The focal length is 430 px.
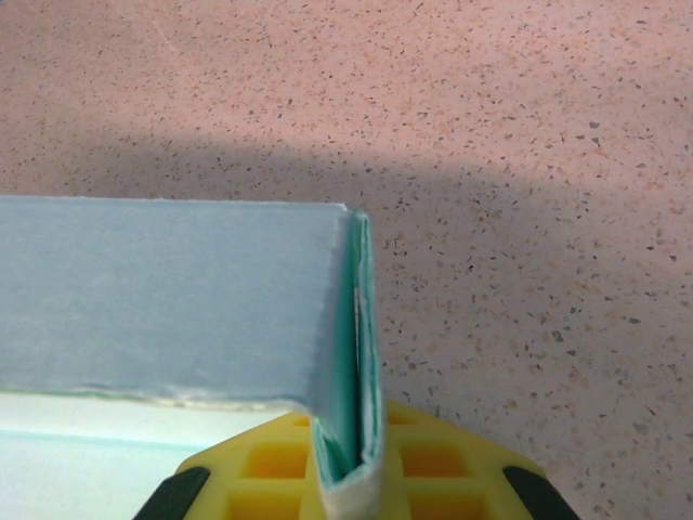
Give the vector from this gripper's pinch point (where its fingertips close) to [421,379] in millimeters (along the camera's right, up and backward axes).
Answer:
(29, -13, -82)

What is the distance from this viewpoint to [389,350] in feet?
0.601

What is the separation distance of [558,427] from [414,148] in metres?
0.145

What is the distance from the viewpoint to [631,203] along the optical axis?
180mm

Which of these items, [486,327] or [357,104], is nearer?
[486,327]

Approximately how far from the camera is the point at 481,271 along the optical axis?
0.612 ft

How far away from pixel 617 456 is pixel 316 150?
0.198 meters

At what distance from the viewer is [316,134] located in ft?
0.811

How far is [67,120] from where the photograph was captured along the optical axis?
32.8 centimetres

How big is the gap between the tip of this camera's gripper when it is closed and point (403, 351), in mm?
92

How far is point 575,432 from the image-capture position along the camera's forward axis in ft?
0.499

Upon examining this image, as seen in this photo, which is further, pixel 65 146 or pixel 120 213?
pixel 65 146

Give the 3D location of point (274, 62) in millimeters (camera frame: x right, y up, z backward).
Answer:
(-50, 137, -285)

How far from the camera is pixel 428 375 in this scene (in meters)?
0.175

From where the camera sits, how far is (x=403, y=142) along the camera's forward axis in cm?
22.7

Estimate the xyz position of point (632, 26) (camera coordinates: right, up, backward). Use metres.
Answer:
(0.147, 0.123, -0.216)

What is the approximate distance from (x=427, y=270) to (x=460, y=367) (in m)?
0.046

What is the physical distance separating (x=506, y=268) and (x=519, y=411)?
0.194ft

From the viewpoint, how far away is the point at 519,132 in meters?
0.210

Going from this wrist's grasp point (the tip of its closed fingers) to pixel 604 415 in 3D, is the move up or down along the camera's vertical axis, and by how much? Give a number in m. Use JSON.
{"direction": "down", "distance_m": 0.020}

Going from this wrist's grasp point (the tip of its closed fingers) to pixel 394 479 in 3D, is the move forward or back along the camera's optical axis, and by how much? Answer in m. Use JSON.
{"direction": "back", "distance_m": 0.033}

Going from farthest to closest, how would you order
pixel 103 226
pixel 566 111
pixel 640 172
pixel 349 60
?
pixel 349 60 → pixel 566 111 → pixel 640 172 → pixel 103 226

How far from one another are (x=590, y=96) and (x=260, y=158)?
0.179 m

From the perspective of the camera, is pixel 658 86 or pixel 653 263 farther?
pixel 658 86

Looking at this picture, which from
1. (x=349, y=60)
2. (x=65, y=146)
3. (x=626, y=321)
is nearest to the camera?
(x=626, y=321)

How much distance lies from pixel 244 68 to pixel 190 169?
0.085 metres

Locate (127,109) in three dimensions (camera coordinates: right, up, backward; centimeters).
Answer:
(-16.4, 11.4, -31.2)
